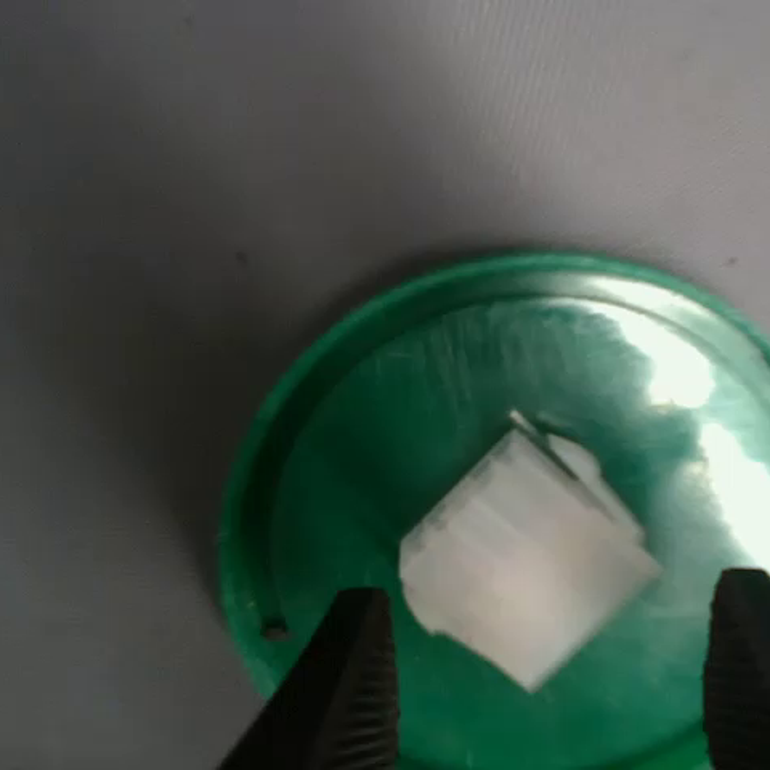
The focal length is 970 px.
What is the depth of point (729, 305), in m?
0.135
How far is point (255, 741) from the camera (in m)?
0.086
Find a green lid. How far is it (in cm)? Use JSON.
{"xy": [312, 432], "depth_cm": 13.3}
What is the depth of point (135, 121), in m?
0.119
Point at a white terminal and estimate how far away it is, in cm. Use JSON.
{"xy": [530, 579], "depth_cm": 14.0}
